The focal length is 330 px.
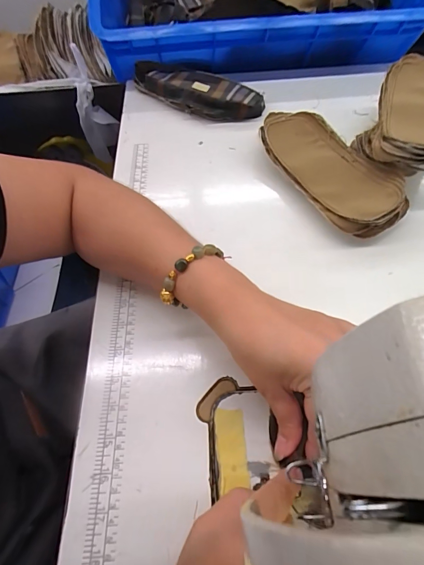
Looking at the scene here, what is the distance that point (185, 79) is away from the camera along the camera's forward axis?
492 mm

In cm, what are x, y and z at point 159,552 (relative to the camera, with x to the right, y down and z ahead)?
(-3.7, 19.3, 23.3)

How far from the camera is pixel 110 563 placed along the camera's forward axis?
22.9 cm

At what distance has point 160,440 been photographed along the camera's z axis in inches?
10.65

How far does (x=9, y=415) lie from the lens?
367 mm

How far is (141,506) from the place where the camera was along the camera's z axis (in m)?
0.25

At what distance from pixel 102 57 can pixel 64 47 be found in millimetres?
66

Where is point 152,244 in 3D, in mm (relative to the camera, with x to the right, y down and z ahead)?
(-52, -33, 284)

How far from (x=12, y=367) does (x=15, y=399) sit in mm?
46

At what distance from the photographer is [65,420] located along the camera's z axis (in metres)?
0.39

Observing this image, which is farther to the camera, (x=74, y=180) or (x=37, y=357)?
(x=37, y=357)

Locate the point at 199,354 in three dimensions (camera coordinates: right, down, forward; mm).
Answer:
(-11, 68, 307)

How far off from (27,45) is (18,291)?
1.615 ft

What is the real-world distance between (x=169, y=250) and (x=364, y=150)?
0.902ft

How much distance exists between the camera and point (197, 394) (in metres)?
0.29

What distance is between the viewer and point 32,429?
1.225 feet

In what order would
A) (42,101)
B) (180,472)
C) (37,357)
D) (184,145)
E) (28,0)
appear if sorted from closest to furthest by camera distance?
(180,472) → (37,357) → (184,145) → (42,101) → (28,0)

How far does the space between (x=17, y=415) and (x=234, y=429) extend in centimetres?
26.4

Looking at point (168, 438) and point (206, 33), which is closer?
point (168, 438)

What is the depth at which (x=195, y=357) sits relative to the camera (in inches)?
12.04

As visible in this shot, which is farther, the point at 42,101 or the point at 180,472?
the point at 42,101

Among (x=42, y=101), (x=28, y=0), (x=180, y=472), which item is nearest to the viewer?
(x=180, y=472)

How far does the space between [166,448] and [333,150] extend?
385mm
